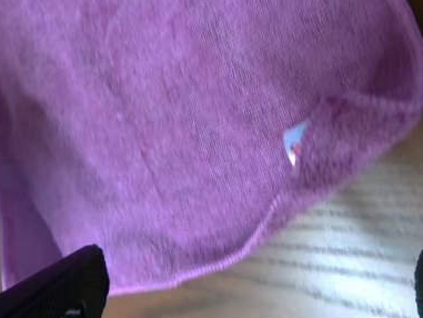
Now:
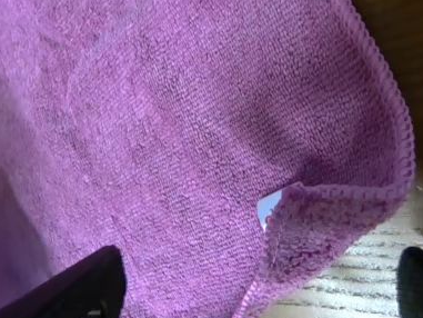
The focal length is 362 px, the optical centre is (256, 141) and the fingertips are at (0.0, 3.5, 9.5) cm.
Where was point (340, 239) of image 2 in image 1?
[361, 152]
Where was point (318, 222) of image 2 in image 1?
[346, 131]
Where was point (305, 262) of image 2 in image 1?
[330, 173]
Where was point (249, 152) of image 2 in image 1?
[278, 88]
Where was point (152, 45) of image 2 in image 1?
out of view
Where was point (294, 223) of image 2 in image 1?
[326, 129]
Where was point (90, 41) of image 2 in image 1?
out of view
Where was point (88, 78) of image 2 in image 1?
[129, 21]
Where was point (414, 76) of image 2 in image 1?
out of view
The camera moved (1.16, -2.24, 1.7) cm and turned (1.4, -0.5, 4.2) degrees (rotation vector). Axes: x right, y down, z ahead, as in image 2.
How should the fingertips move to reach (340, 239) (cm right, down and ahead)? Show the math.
In image 1: (361, 152)
Lens distortion: small
Corrected for the turn = (361, 152) rotated by (-1.4, 0.5, -4.2) degrees = (365, 153)
Disparity in y = 153 - 239 = -86 px
Pixels from centre = 153 - 141 = 12 px
Depth = (focal length · move down - pixels from centre · move ahead) / disparity = (362 · (-2.24) - 12 · 1.7) / (-86) = (-810.88 - 20.4) / (-86) = -831.28 / (-86) = 9.7 cm
Right of the camera = (x - centre x) · depth / focal length = (340 - 256) · 9.7 / 362 = 2.3 cm
Down from the camera = (y - centre y) · depth / focal length = (239 - 141) · 9.7 / 362 = 2.6 cm
From the fingertips = (right, down, depth) - fingertips = (2.3, 2.6, 9.7) - (0.0, 3.5, 9.5) = (2.3, -0.9, 0.2) cm
Between the fingers? maybe
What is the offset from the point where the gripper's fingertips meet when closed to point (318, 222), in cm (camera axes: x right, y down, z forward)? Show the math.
In image 1: (346, 131)
Lens distortion: small
Corrected for the turn = (346, 131) rotated by (-1.4, 0.5, -4.2) degrees = (349, 133)
Disparity in y = 133 - 222 = -89 px
Pixels from centre = 133 - 141 = -8 px
Depth = (focal length · move down - pixels from centre · move ahead) / disparity = (362 · (-2.24) - (-8) · 1.7) / (-89) = (-810.88 - (-13.6)) / (-89) = -797.28 / (-89) = 9.0 cm
Right of the camera = (x - centre x) · depth / focal length = (318 - 256) · 9.0 / 362 = 1.5 cm
Down from the camera = (y - centre y) · depth / focal length = (222 - 141) · 9.0 / 362 = 2.0 cm
From the fingertips = (right, down, depth) - fingertips = (1.5, 2.0, 9.0) - (0.0, 3.5, 9.5) = (1.5, -1.5, -0.5) cm
Between the fingers? maybe
